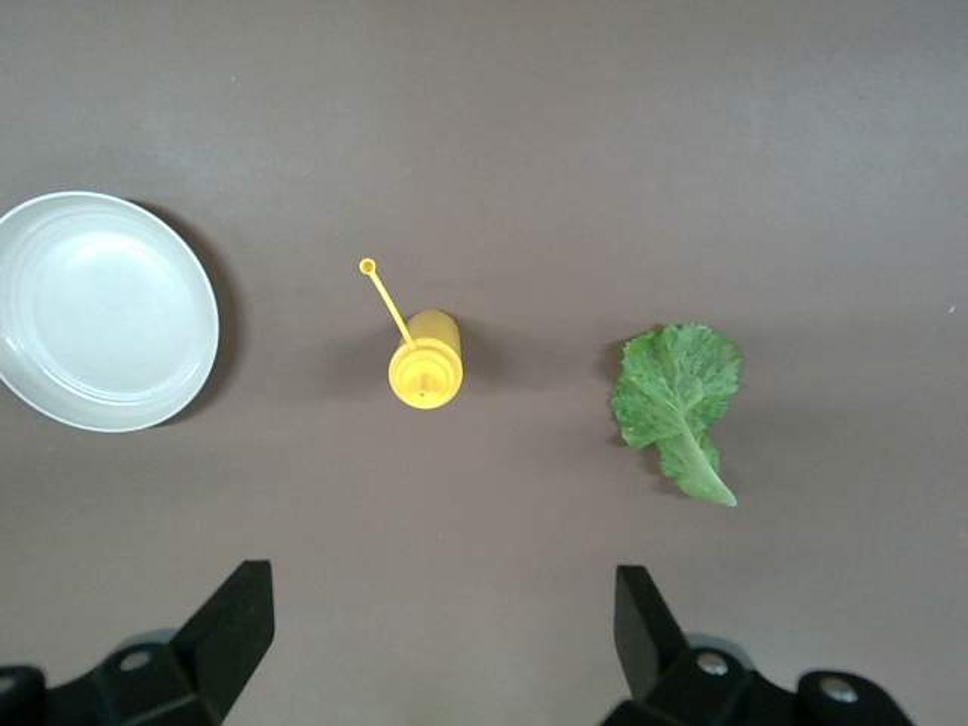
After mirroring the image left-to-right, would the green lettuce leaf located at column 676, row 397 sit to the left or right of the yellow squeeze bottle located at column 422, row 359?
left

Which side of the yellow squeeze bottle located at column 422, row 359, left or right, should a spoon go if it must sit between the yellow squeeze bottle located at column 422, row 359 and the green lettuce leaf located at column 676, row 397 in the picture?
right

